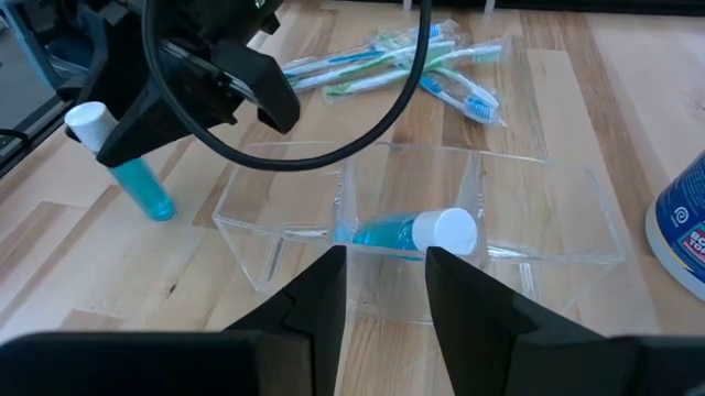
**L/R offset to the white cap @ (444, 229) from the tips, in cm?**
2.7 cm right.

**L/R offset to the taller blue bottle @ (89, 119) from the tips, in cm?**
16.1 cm left.

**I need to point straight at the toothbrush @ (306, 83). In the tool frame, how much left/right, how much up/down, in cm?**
5.8 cm left, then 3.8 cm up.

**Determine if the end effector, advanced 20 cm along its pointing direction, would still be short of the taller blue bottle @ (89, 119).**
No.

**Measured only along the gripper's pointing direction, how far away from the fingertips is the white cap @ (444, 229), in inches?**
1.5 in.

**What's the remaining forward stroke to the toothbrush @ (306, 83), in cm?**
28.9 cm.

